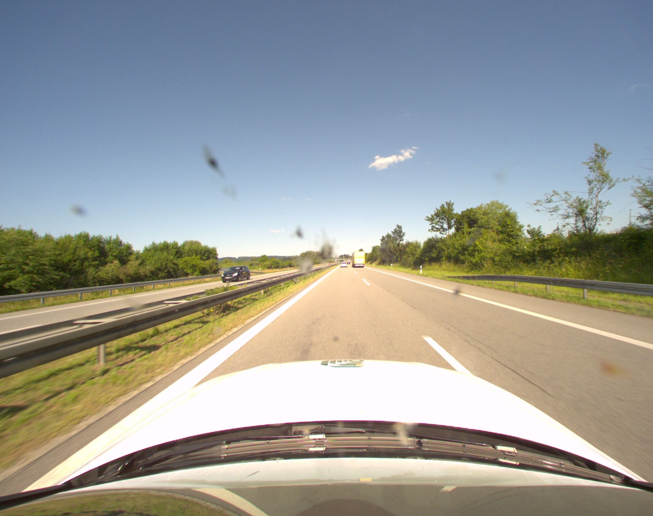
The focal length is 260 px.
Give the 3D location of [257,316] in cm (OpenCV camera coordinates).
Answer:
(-198, 167, 774)

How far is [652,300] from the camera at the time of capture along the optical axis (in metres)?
7.95

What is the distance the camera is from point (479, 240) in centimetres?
2420

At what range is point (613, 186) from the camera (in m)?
13.2

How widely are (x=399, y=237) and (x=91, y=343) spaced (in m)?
58.5

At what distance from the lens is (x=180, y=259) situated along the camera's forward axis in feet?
150

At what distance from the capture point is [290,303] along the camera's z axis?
998 cm

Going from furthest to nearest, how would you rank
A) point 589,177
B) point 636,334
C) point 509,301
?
point 589,177, point 509,301, point 636,334

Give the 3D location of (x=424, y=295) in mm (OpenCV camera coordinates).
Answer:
(4352, 1622, 11440)

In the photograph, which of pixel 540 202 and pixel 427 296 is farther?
pixel 540 202

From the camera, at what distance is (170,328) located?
6.63 m

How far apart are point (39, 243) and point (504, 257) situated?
3783cm

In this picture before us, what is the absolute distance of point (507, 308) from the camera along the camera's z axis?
790 centimetres

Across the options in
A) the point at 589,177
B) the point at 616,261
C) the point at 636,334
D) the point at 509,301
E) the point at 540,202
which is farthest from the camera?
the point at 540,202

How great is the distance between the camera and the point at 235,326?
6.55 meters

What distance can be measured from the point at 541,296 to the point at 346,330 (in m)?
9.20

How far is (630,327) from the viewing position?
5442mm

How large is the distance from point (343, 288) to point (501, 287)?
8.28 metres

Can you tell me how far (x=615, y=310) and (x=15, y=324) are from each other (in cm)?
1870

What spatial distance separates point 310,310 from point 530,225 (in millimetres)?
17230

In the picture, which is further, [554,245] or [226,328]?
[554,245]

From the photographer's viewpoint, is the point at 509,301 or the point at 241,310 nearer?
the point at 241,310

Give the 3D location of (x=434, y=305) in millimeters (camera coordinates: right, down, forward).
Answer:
(3709, 1595, 8871)
